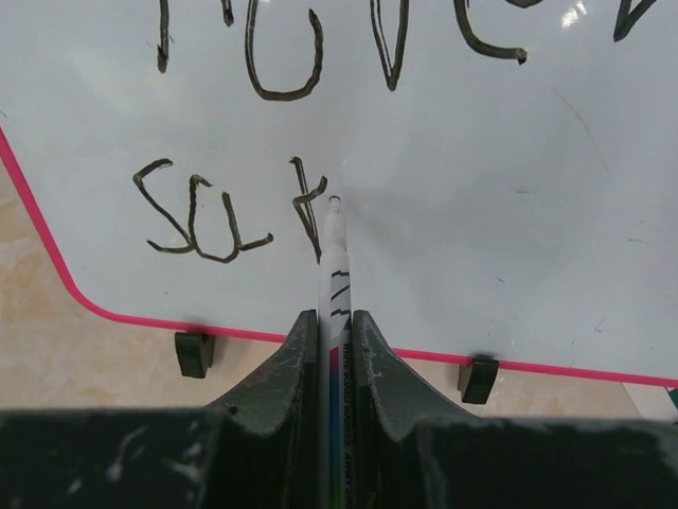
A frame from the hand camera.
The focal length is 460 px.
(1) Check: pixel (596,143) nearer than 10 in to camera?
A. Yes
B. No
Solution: A
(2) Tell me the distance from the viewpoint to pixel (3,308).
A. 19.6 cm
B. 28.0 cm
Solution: B
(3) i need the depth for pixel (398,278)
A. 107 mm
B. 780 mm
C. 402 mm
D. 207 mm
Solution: D
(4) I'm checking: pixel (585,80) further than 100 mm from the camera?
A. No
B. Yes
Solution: B
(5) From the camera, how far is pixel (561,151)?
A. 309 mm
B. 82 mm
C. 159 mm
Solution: C
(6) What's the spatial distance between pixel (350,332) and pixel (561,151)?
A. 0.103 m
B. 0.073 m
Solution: A
